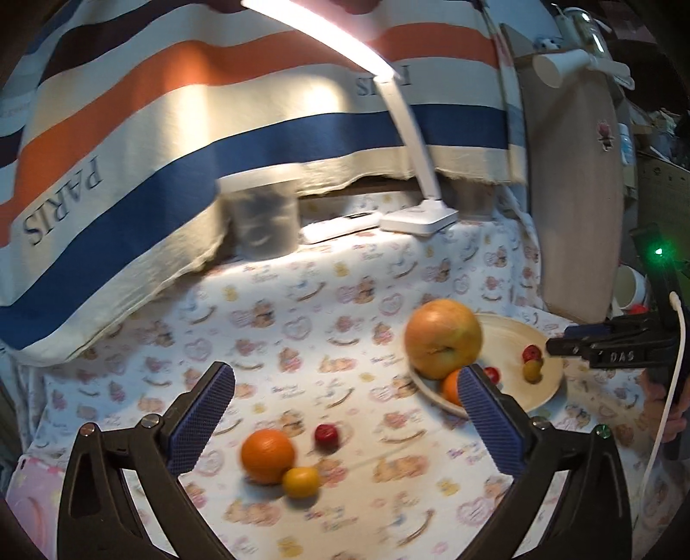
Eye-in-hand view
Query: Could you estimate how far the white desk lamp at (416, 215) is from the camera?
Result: 35.9 cm
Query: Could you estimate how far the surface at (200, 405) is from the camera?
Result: 7.6 cm
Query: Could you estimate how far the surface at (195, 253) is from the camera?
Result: 24.3 cm
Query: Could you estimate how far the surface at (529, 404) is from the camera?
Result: 20.6 cm
